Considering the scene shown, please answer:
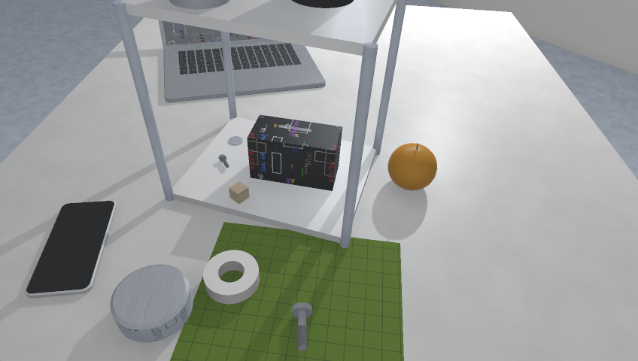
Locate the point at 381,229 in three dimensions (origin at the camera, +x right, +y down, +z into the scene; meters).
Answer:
(0.089, 0.070, 0.613)

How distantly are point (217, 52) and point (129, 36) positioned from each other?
534 millimetres

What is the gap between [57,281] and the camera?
0.515 meters

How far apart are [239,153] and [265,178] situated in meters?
0.084

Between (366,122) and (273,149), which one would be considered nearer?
(366,122)

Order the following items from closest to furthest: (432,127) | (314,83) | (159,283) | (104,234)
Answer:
(159,283) → (104,234) → (432,127) → (314,83)

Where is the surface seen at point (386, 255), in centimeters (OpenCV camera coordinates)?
(9.1, 10.1, 57.7)

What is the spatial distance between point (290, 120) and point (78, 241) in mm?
335

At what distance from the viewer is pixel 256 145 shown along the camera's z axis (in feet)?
2.029

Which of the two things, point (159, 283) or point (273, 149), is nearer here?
point (159, 283)

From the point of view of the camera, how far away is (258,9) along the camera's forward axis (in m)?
0.451

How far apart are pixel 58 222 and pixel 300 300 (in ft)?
1.154

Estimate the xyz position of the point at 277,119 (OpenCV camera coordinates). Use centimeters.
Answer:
(-6.4, -9.2, 64.9)

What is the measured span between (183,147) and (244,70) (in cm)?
27.3

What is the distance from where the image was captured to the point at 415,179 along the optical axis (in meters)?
0.635

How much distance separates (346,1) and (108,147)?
19.11 inches

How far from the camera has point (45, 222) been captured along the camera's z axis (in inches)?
23.41

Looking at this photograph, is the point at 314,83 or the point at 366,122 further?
the point at 314,83

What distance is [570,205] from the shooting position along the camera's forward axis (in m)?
0.668

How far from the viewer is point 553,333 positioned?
50.2 cm

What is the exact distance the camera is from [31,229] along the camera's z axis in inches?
22.97

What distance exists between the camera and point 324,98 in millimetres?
877

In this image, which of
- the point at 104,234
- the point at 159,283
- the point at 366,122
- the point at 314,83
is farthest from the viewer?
the point at 314,83
